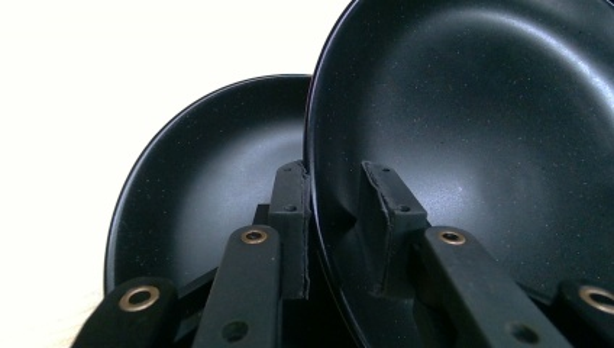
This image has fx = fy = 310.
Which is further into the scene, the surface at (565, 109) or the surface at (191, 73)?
the surface at (191, 73)
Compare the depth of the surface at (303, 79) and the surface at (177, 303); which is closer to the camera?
the surface at (177, 303)
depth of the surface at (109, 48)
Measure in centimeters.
21.9 centimeters
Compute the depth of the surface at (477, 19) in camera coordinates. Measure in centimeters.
17.2 centimeters
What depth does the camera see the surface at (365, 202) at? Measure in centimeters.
9.5 centimeters
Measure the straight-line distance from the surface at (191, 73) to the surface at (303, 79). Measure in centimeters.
9.0 centimeters
